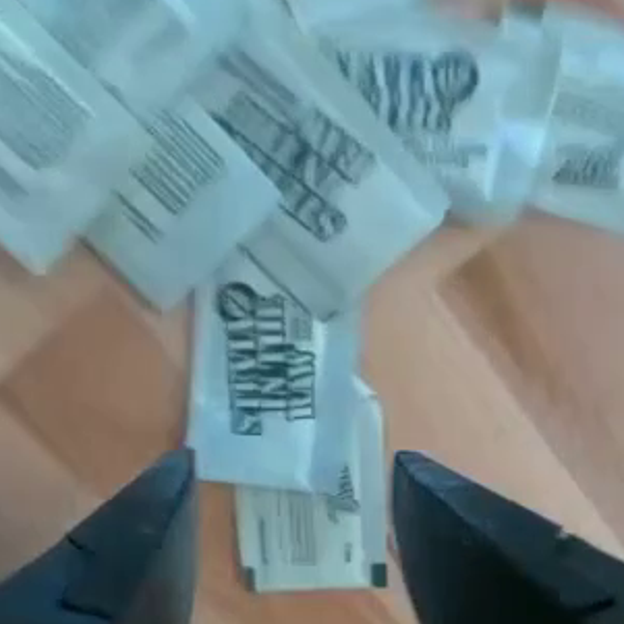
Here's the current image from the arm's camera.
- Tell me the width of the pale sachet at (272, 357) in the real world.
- Around 3.3 centimetres across.
